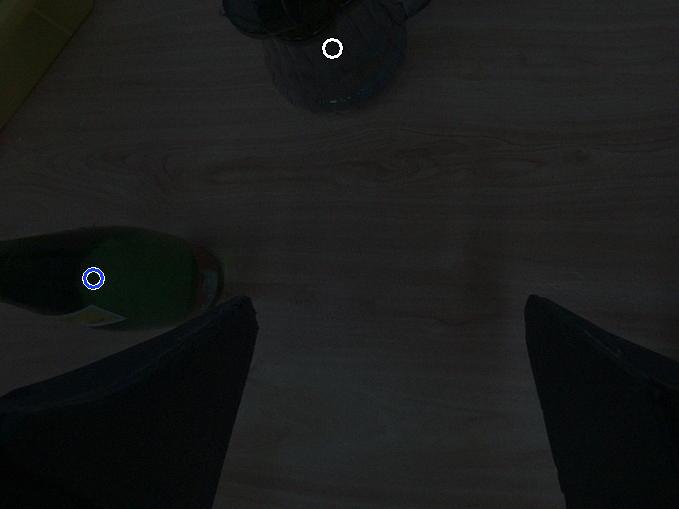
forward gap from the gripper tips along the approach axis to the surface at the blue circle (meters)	0.061
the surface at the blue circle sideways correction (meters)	0.153 to the left
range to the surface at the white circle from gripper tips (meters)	0.200
